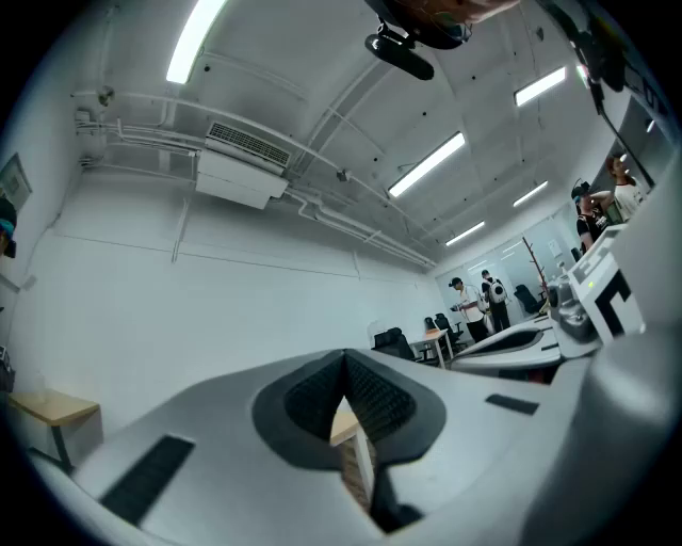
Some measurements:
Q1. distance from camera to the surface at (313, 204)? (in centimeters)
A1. Depth: 203.8 centimeters.

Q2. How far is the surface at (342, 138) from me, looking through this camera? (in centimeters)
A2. It's 172.4 centimeters away.

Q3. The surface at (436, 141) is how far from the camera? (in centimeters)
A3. Maybe 184.5 centimeters.

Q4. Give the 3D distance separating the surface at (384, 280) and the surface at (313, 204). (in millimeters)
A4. ~1971 millimeters

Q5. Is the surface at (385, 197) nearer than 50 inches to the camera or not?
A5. No.

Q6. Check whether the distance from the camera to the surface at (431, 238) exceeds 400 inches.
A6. No.

